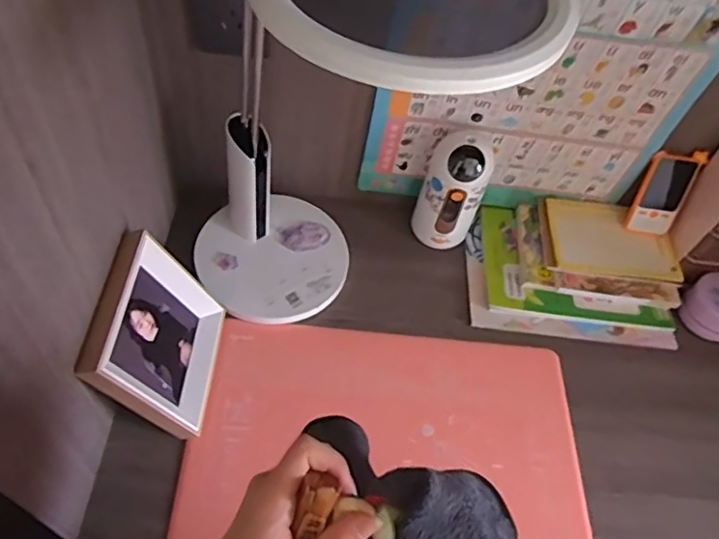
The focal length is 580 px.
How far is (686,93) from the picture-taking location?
0.731 meters

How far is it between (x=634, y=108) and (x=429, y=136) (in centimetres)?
25.1

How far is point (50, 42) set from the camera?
1.393 feet

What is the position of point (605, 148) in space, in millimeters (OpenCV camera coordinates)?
(326, -162, 805)

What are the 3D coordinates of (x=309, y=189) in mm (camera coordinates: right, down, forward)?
(-76, -121, 880)

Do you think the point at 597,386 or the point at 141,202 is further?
the point at 597,386

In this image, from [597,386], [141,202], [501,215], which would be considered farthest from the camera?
[501,215]

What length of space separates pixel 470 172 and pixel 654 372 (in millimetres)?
347

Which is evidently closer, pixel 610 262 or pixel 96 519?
pixel 96 519

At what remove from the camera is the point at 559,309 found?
2.703 ft

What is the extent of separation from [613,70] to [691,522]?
525 millimetres

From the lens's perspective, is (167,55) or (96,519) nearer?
(96,519)

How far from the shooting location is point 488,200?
918 millimetres

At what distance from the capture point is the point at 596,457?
28.32 inches

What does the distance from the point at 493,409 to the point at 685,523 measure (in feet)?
0.779

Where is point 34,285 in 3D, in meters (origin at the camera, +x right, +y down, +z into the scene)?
(-0.249, 0.012, 0.430)

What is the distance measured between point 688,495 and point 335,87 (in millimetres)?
650

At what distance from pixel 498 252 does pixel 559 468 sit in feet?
1.011

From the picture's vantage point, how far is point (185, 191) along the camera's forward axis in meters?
0.817

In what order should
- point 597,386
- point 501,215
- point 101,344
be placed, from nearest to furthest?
point 101,344 → point 597,386 → point 501,215

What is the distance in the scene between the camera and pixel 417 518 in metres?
0.307

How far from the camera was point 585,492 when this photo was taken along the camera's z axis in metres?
0.697

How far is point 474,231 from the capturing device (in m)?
0.894
